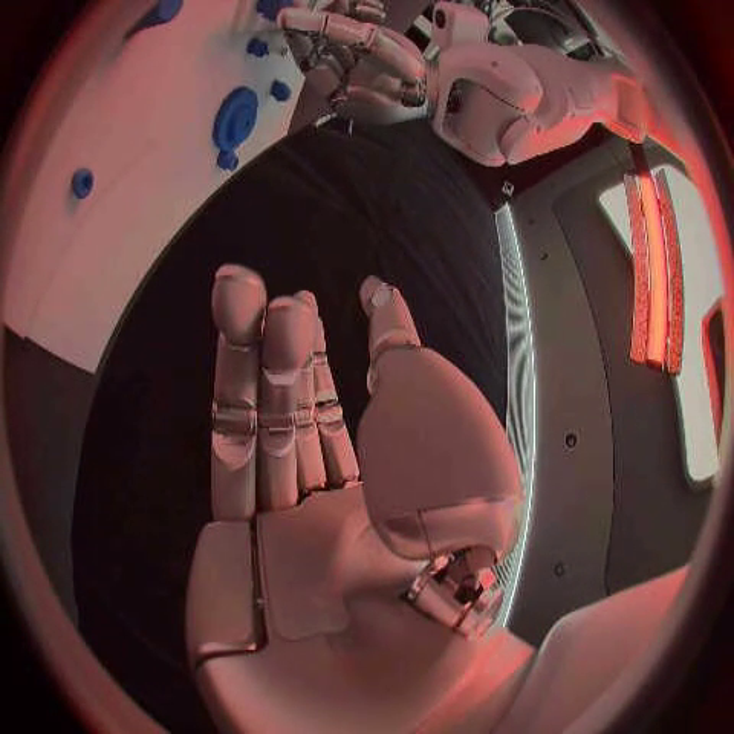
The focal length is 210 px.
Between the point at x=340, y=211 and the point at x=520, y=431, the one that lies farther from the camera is the point at x=520, y=431.
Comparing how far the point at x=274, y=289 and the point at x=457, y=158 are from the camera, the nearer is the point at x=274, y=289.
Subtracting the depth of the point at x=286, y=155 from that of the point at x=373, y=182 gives 25.5 centimeters.
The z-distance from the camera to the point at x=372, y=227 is 85.4 centimeters.
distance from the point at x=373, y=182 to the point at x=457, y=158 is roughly 182.1 centimeters
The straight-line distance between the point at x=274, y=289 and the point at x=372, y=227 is 52.1 centimeters.
